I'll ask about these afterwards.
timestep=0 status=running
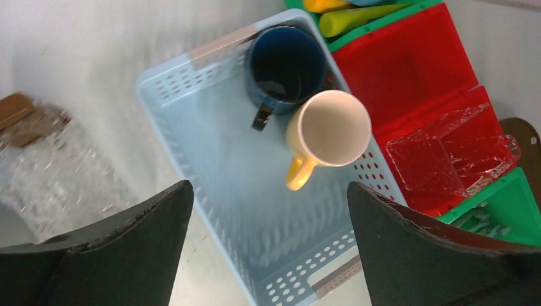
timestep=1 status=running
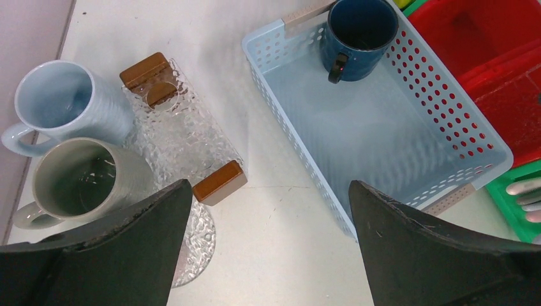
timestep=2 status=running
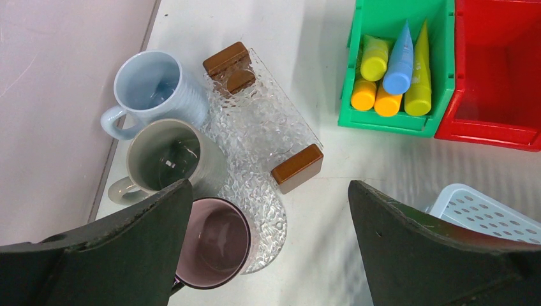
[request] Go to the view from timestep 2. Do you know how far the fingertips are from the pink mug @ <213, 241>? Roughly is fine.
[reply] 24 cm.
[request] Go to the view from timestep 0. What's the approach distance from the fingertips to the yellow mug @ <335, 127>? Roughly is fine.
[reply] 16 cm.
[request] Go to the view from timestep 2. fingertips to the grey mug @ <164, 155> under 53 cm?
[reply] Yes.
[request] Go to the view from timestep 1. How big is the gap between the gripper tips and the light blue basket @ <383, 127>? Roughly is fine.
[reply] 31 cm.
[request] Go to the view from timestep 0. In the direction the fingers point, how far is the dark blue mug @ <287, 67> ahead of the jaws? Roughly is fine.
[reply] 24 cm.
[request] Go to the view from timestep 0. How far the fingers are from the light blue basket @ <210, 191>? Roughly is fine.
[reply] 22 cm.
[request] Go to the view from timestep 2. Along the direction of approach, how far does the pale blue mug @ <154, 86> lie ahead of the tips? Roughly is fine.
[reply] 26 cm.
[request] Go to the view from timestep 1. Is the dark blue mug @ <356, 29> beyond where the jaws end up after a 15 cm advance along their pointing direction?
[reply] Yes.
